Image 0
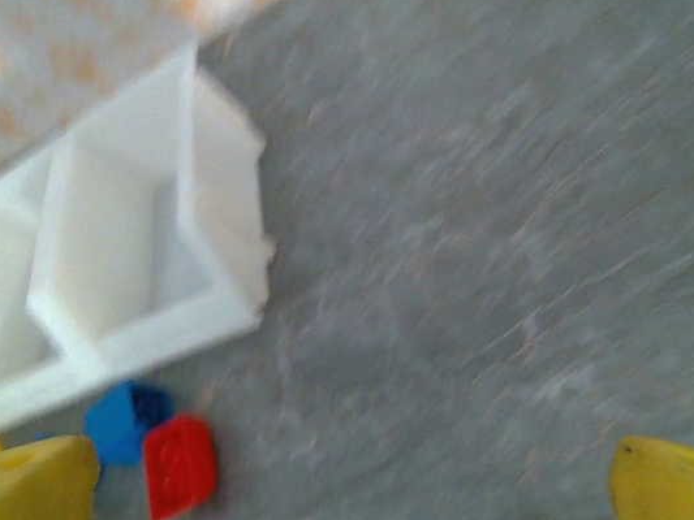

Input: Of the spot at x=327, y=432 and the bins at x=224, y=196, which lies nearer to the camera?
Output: the spot at x=327, y=432
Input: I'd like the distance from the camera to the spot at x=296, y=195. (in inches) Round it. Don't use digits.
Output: thirteen inches
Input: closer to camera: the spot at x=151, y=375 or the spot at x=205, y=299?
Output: the spot at x=205, y=299
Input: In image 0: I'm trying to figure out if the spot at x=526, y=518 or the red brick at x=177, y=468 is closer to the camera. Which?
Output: the spot at x=526, y=518
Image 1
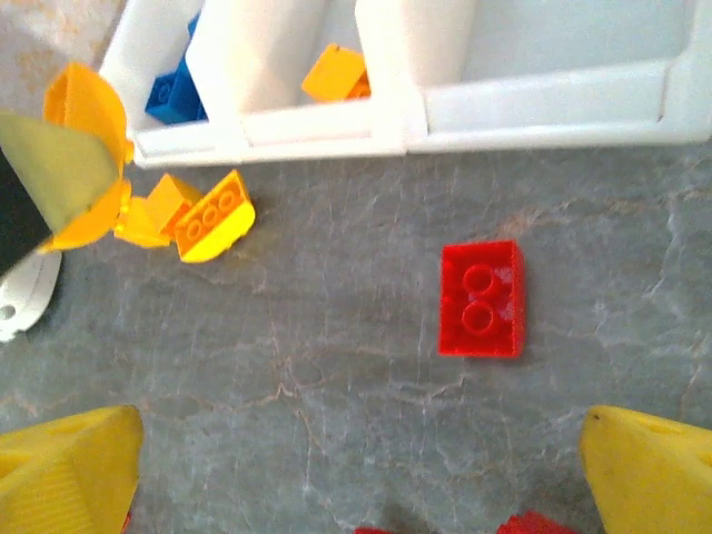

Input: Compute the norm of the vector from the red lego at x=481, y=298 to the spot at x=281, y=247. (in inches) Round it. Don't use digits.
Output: six inches
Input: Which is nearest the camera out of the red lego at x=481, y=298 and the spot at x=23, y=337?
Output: the red lego at x=481, y=298
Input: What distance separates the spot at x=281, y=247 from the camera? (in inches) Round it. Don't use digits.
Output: eleven inches
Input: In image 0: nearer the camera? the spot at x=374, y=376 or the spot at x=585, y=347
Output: the spot at x=585, y=347
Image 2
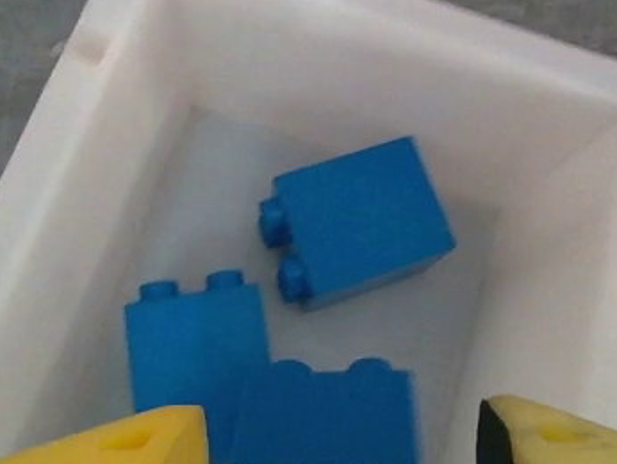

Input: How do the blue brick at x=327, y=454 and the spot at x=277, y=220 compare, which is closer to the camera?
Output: the blue brick at x=327, y=454
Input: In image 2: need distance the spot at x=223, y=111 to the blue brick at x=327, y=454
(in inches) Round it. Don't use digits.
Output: four inches
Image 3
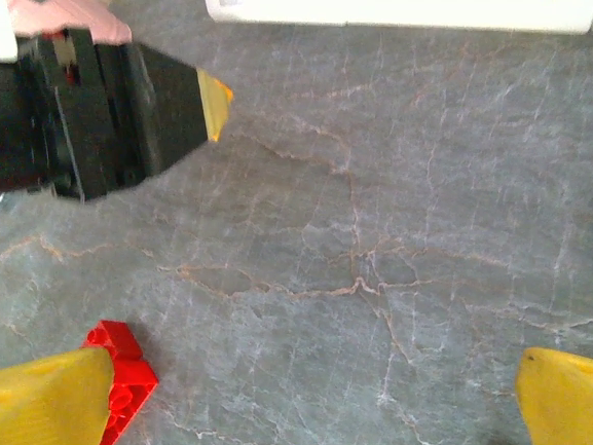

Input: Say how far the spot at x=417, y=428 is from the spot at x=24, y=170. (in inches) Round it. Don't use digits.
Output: eight inches
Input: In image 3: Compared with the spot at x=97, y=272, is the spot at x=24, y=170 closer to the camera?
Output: yep
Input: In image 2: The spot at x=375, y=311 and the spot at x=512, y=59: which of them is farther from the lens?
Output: the spot at x=375, y=311
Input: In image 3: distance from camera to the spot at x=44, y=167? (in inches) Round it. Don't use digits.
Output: seven inches
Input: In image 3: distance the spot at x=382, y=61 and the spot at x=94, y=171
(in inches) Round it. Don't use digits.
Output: seven inches
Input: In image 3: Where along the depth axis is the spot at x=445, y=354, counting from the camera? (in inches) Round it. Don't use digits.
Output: seven inches
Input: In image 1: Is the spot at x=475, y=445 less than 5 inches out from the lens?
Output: nope
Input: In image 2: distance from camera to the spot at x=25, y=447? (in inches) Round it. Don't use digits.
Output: six inches
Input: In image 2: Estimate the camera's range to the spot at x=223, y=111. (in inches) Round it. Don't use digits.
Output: eight inches
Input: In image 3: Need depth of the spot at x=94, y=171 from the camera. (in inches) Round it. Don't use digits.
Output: six inches
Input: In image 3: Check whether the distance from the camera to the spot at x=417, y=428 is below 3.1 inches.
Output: nope
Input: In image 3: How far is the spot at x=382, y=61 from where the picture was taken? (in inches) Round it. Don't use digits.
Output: nine inches
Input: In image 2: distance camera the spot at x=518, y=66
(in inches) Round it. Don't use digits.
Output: six inches
